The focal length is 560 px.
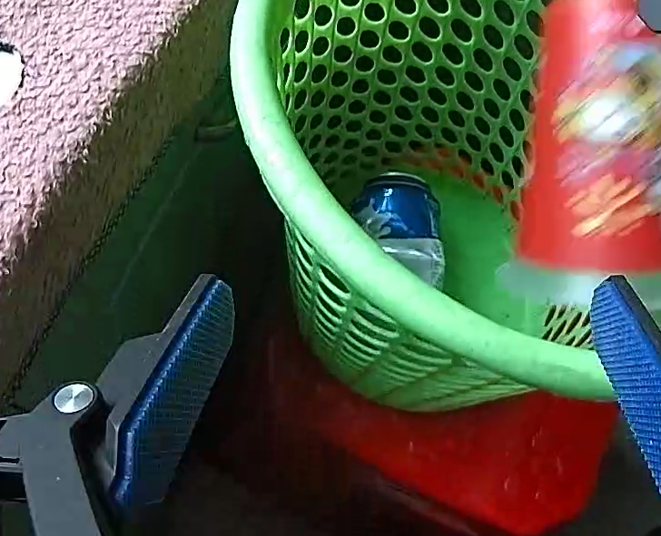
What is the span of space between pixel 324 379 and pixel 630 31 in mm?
292

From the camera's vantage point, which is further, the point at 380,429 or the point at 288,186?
the point at 380,429

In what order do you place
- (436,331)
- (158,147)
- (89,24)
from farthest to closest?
1. (158,147)
2. (89,24)
3. (436,331)

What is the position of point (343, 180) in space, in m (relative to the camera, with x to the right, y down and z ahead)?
(0.010, -0.064, 0.407)

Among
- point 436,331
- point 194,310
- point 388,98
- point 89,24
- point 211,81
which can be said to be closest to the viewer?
point 194,310

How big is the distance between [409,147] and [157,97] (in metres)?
0.239

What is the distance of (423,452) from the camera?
37.4 centimetres

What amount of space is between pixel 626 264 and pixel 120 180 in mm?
194

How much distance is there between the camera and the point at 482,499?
1.197ft

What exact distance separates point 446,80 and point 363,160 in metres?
0.089

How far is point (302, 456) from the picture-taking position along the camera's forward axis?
1.223 ft

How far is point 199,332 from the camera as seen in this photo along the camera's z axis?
10.4 centimetres

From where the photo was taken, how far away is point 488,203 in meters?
0.435

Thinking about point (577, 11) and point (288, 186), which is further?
point (577, 11)

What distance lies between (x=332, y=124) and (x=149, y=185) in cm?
14.5

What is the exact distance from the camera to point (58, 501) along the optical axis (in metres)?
0.063

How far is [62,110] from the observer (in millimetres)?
182

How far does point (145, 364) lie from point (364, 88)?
288 millimetres

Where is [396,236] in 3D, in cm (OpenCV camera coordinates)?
(4.5, -2.2, 38.0)

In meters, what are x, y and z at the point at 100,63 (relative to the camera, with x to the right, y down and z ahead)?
(-0.091, -0.073, 0.192)

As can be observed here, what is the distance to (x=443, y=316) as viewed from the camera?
14.4 centimetres

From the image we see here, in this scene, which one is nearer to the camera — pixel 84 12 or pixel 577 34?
pixel 577 34

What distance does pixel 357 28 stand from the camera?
0.944ft
